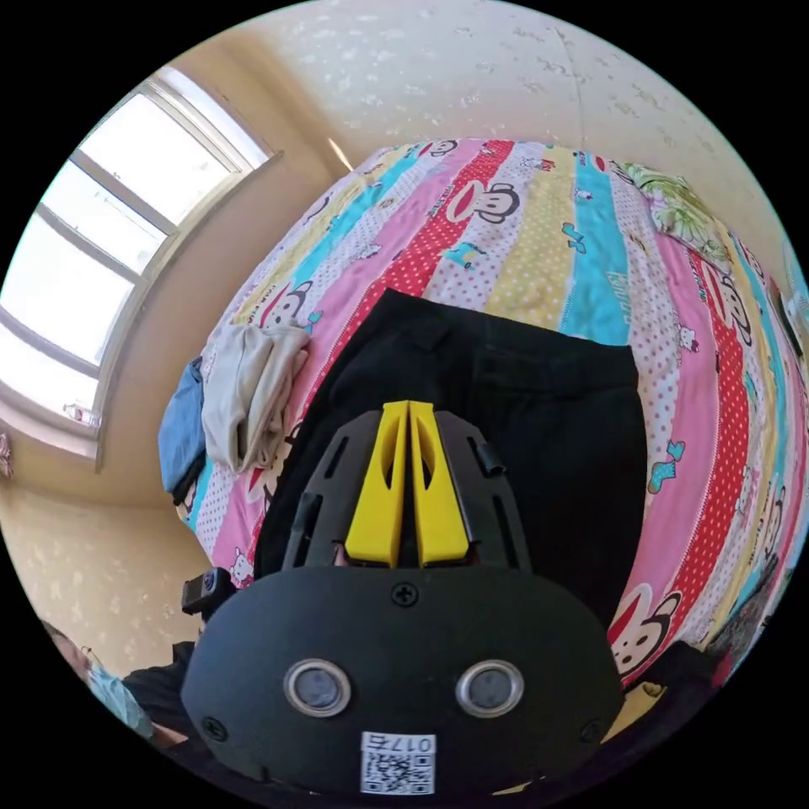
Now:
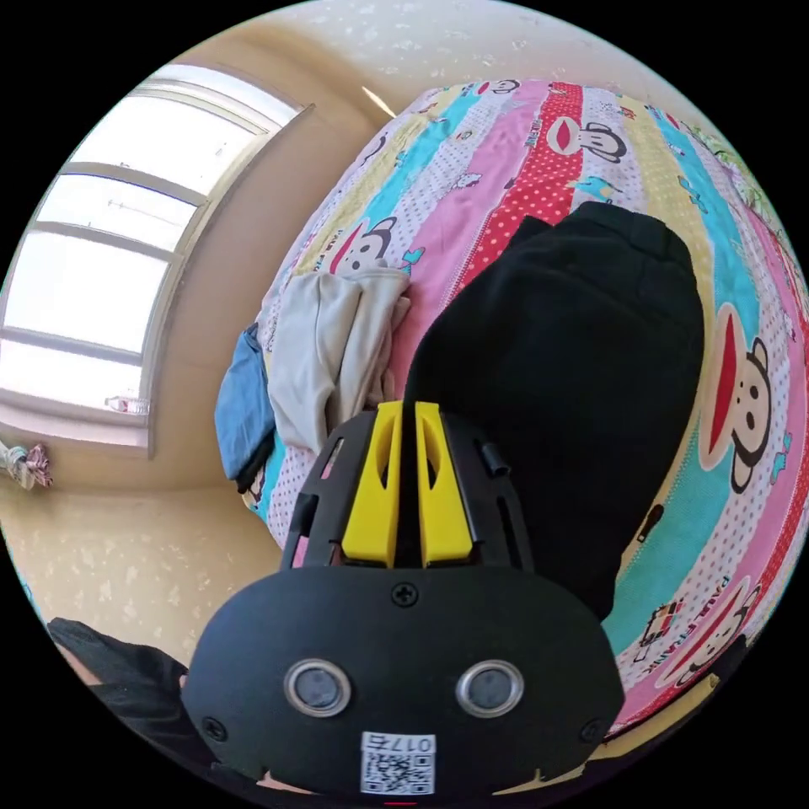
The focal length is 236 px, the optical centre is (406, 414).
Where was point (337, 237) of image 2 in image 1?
[271, 291]
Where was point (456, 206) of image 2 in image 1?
[352, 276]
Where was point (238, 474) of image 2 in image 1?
[174, 488]
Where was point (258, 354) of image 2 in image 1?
[199, 384]
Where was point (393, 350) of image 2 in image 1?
[292, 390]
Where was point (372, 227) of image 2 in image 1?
[295, 288]
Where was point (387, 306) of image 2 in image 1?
[287, 357]
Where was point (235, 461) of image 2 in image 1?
[172, 476]
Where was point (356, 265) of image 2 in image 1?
[278, 319]
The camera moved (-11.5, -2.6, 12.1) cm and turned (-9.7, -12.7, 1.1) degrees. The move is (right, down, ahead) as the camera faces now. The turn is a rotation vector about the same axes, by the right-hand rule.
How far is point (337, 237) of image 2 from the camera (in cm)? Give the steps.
Match in image 1: (271, 291)
Lens distortion: too large to triangulate
Depth ≈ 48.1 cm
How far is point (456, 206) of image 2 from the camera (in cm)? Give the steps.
Match in image 1: (352, 276)
Lens distortion: too large to triangulate
Depth ≈ 31.8 cm
